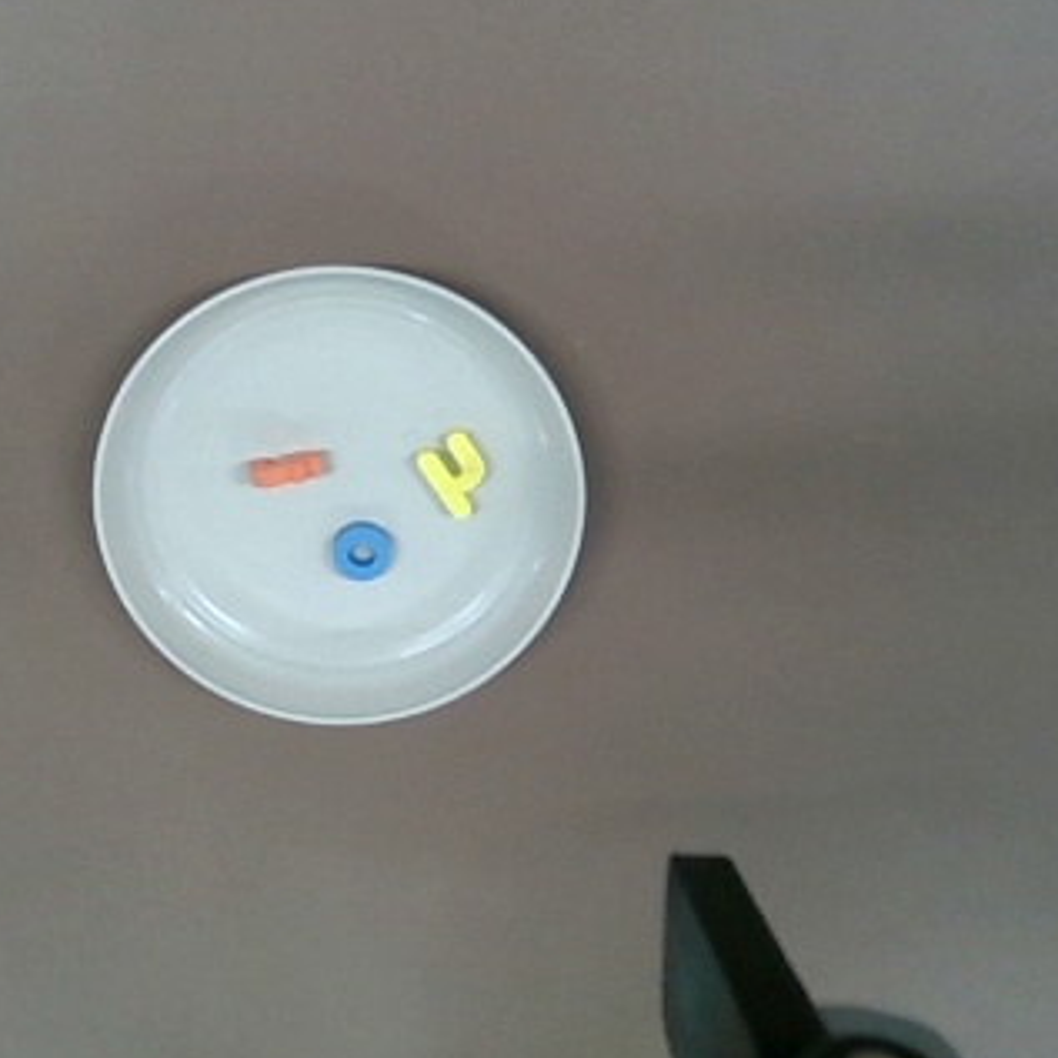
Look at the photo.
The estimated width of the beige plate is 7.9 inches.
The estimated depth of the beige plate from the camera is 22.0 inches.
